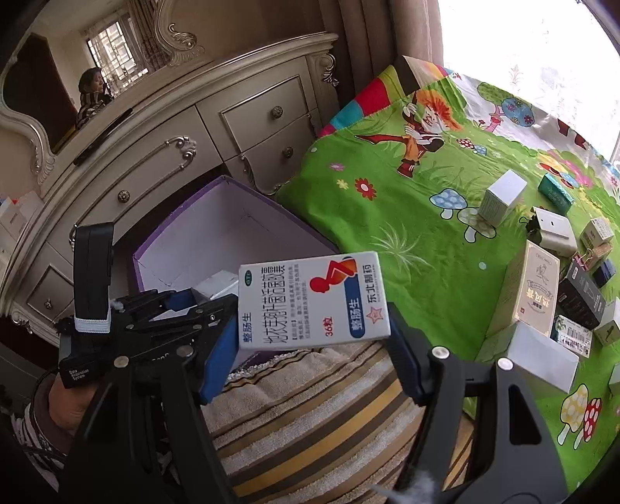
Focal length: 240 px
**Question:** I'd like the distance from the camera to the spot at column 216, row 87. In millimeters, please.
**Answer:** Looks like 353 mm.

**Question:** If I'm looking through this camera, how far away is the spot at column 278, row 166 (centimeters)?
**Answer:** It's roughly 55.4 cm from the lens.

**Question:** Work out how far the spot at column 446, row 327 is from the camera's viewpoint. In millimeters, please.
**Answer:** It's about 192 mm away.

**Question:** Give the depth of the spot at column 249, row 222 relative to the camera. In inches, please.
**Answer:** Roughly 19.2 in from the viewpoint.

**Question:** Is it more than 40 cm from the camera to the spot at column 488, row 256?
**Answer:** nope

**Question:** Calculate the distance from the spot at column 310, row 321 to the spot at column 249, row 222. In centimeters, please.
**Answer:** 41.7 cm

